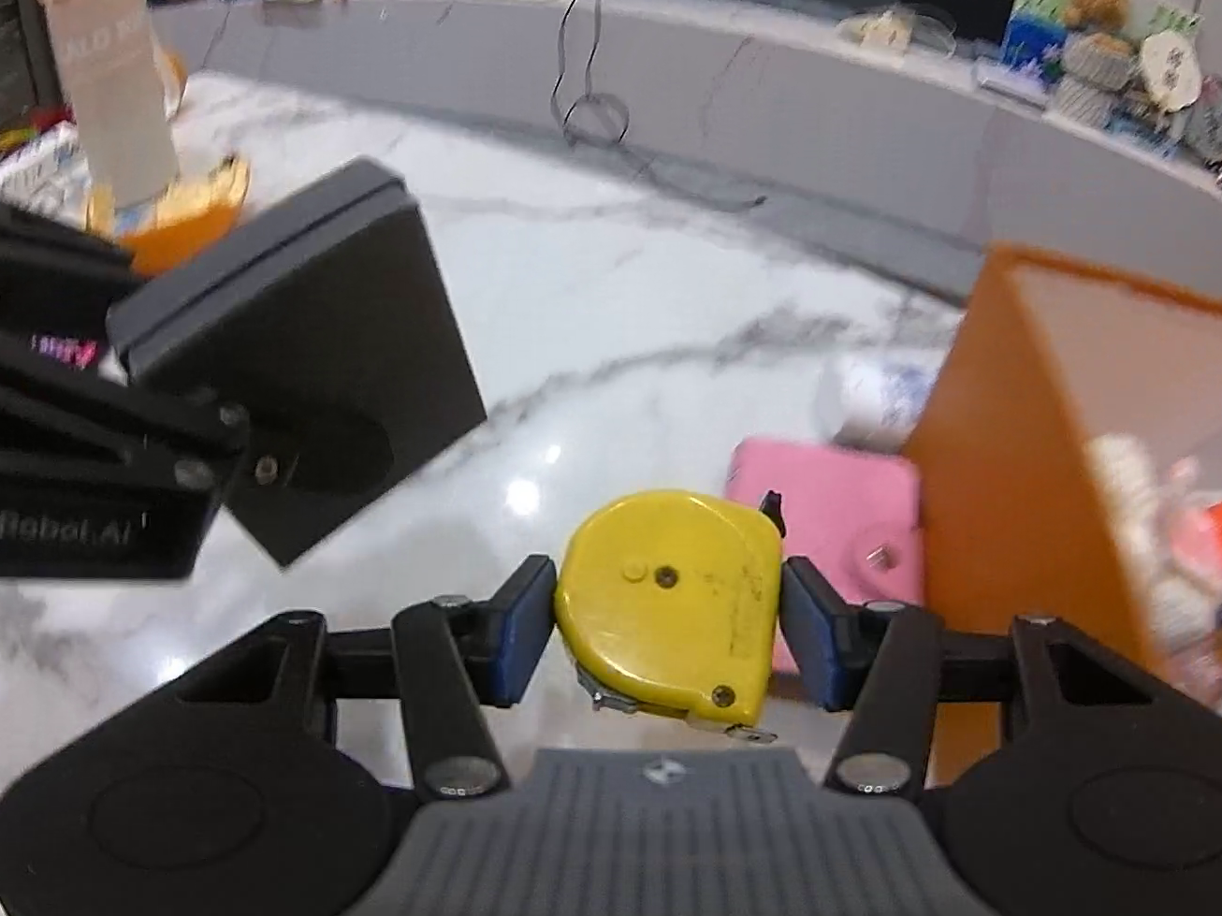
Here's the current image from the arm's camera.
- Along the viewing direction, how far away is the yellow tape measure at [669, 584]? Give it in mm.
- 124 mm
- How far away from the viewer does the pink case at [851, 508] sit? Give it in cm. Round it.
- 25 cm
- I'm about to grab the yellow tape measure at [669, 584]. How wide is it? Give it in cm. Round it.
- 4 cm
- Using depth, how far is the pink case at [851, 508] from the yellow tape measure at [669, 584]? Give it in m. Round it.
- 0.15 m
